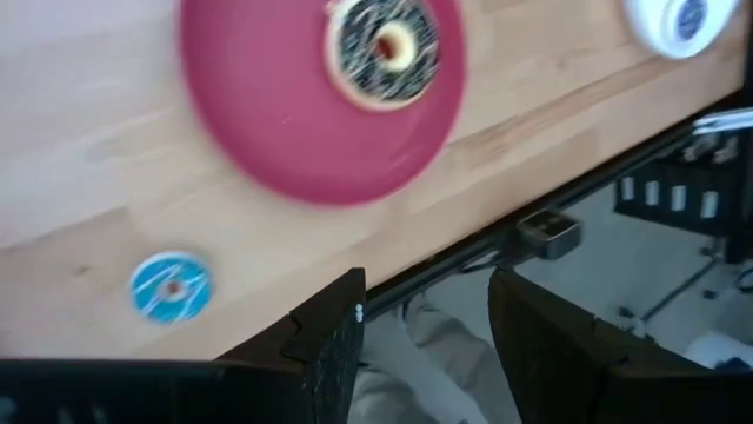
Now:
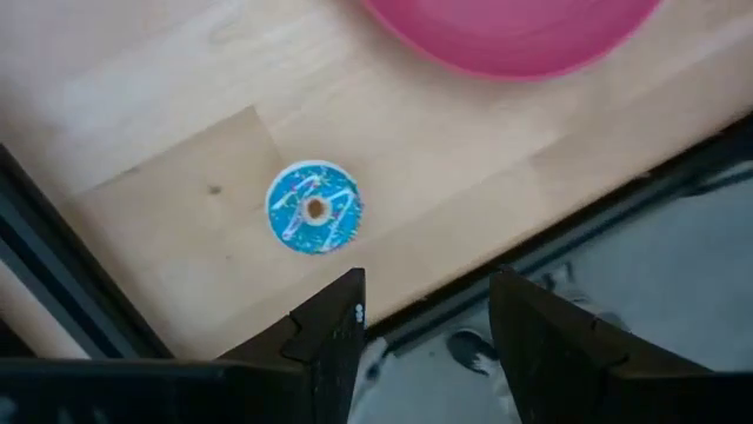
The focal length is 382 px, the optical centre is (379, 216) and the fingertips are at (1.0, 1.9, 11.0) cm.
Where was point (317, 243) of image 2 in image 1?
[172, 315]
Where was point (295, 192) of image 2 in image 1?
[158, 277]
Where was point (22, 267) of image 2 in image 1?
out of view
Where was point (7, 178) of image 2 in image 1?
out of view
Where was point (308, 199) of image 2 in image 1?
[168, 281]
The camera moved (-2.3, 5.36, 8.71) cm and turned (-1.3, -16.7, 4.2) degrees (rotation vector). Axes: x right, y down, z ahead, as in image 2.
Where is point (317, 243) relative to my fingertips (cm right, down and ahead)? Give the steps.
In image 1: (172, 315)
Lens distortion: small
Without the rotation = (172, 315) rotated by (1.3, 16.7, -4.2) degrees = (307, 306)
Disparity in y = 306 - 243 = 63 px
Pixels from centre = 306 - 216 = 90 px
Depth = (focal length * move down - pixels from centre * move ahead) / disparity = (382 * 5.36 - 90 * 8.71) / 63 = (2047.52 - 783.9) / 63 = 1263.62 / 63 = 20.1 cm
Right of the camera = (x - centre x) * depth / focal length = (317 - 379) * 20.1 / 382 = -3.3 cm
Down from the camera = (y - centre y) * depth / focal length = (243 - 216) * 20.1 / 382 = 1.4 cm
Offset = (right, down, depth) - fingertips = (-3.3, 1.4, 20.1) - (1.0, 1.9, 11.0) = (-4.3, -0.5, 9.1) cm
Between the fingers? no
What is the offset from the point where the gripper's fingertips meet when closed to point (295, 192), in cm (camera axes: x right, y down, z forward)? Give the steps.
In image 1: (158, 277)
Lens distortion: small
Without the rotation = (158, 277) rotated by (1.3, 16.7, -4.2) degrees = (293, 272)
Disparity in y = 272 - 192 = 80 px
Pixels from centre = 272 - 216 = 56 px
Depth = (focal length * move down - pixels from centre * move ahead) / disparity = (382 * 5.36 - 56 * 8.71) / 80 = (2047.52 - 487.76) / 80 = 1559.76 / 80 = 19.5 cm
Right of the camera = (x - centre x) * depth / focal length = (295 - 379) * 19.5 / 382 = -4.3 cm
Down from the camera = (y - centre y) * depth / focal length = (192 - 216) * 19.5 / 382 = -1.2 cm
Offset = (right, down, depth) - fingertips = (-4.3, -1.2, 19.5) - (1.0, 1.9, 11.0) = (-5.3, -3.1, 8.5) cm
Between the fingers? no
